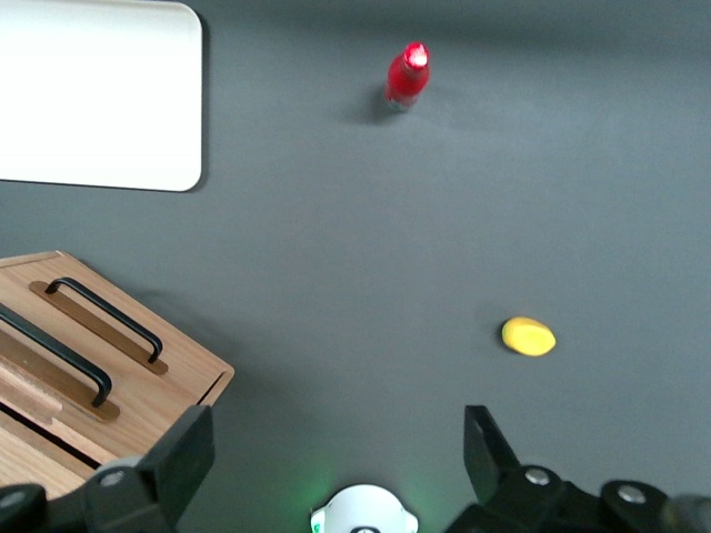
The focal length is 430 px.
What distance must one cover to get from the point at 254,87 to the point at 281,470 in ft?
2.108

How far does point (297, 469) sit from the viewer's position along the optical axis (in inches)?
29.70

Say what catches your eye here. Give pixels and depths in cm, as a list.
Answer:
- top drawer (22, 370): 41.6 cm

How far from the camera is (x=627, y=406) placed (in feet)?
2.420

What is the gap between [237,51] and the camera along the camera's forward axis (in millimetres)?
633

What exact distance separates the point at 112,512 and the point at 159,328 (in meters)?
0.648

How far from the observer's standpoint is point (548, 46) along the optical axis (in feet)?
2.085

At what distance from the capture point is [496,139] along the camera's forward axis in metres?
0.659

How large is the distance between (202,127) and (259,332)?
0.336 metres

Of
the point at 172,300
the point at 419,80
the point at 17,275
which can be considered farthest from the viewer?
the point at 172,300

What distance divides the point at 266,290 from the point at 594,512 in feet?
2.101

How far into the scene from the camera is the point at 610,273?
696 mm

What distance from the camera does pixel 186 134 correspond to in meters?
0.649

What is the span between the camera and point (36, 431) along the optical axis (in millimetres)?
404

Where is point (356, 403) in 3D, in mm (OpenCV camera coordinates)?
(-8, 235, 733)

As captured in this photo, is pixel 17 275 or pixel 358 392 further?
pixel 358 392

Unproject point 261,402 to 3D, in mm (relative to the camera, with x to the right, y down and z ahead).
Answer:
(-170, 233, 732)

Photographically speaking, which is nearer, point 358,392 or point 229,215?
point 229,215
